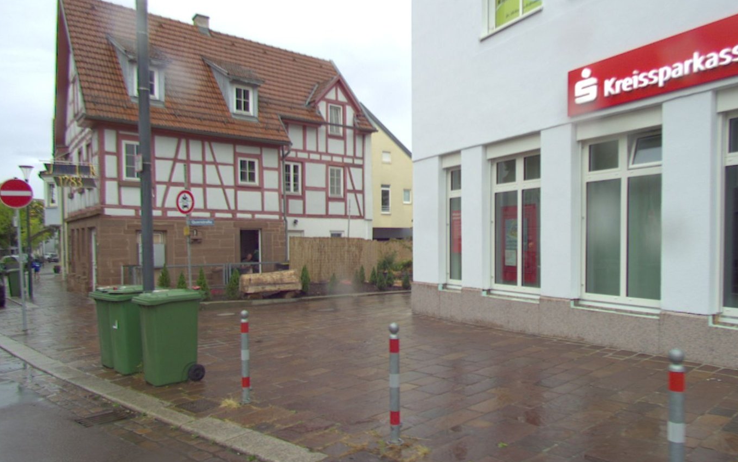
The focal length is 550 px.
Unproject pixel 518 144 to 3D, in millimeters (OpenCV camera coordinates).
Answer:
(2555, -1432, 9220)

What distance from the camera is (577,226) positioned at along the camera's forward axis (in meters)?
8.09

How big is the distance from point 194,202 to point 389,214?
1025 inches

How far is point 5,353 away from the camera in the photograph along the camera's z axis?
8972 millimetres

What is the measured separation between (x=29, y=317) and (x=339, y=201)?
13257 millimetres

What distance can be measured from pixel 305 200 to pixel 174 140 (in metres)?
6.19

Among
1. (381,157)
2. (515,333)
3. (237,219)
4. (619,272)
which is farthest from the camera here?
(381,157)

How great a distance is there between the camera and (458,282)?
36.3 feet

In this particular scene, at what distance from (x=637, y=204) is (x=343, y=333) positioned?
199 inches

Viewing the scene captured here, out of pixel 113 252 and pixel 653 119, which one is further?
pixel 113 252

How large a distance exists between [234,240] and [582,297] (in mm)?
14549

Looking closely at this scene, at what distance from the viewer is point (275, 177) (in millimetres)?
21349

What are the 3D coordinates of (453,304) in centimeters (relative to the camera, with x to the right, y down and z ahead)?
(168, 142, 1065)

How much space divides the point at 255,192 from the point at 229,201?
1055mm

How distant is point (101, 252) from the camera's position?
17.5 metres

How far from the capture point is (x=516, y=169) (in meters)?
9.41

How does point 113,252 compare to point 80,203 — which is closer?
point 113,252

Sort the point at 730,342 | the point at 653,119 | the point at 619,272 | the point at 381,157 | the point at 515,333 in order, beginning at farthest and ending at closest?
the point at 381,157, the point at 515,333, the point at 619,272, the point at 653,119, the point at 730,342

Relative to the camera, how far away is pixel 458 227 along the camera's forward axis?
11.4m

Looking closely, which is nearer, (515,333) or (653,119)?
(653,119)

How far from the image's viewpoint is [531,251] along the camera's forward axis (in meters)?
9.41

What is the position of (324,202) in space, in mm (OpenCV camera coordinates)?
(-1890, -1195, 24184)

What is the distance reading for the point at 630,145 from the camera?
7.51m
